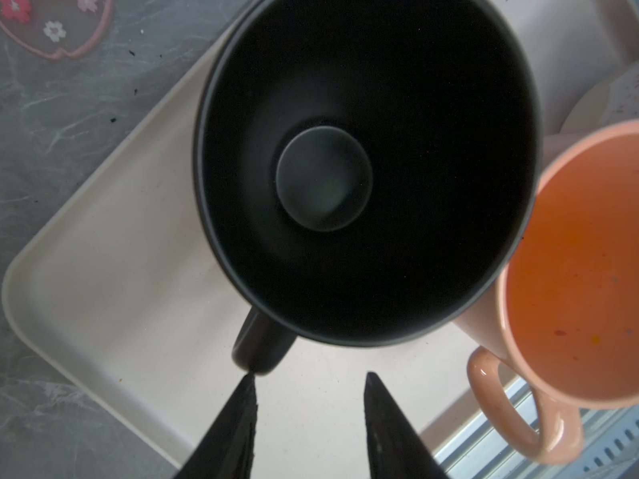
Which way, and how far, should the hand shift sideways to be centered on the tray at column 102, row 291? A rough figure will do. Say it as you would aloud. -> Left: five inches
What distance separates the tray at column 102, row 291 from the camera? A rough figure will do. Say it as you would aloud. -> Seven inches
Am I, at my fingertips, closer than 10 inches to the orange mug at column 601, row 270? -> Yes
